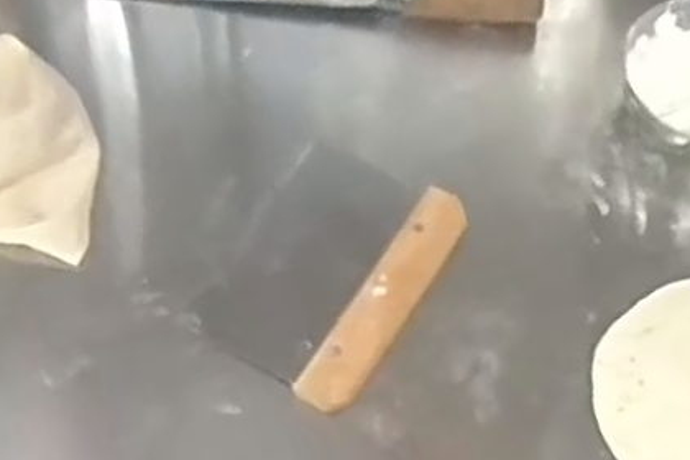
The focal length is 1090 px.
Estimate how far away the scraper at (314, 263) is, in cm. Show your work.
Endpoints: (434, 185), (296, 396)
Real size: about 14.5 cm
Size in pixels = sqrt((434 - 296)^2 + (396 - 185)^2) = 252 px
Distance = focal length * real size / size in pixels = 1090 * 14.5 / 252 = 62.7 cm
